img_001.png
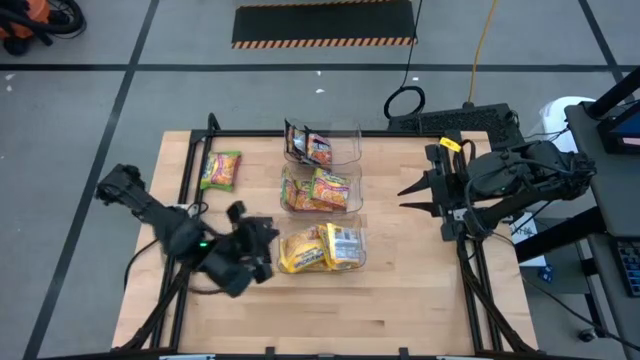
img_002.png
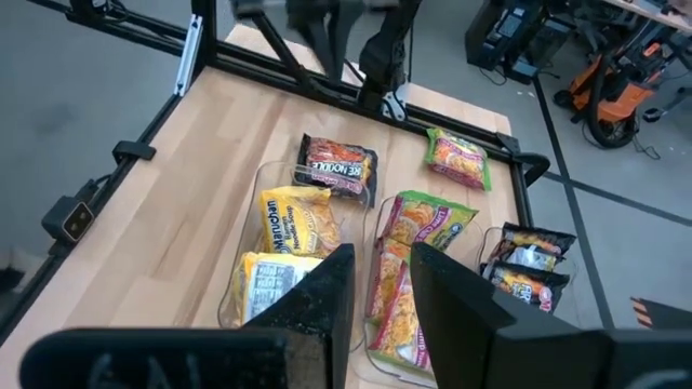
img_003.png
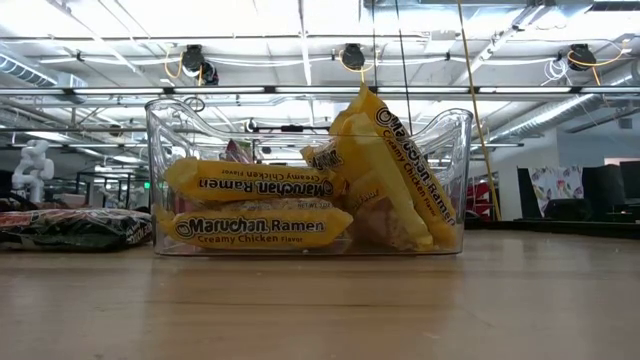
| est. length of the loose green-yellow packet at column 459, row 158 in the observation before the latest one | 14.7 cm |
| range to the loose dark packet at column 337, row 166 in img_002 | 63.4 cm |
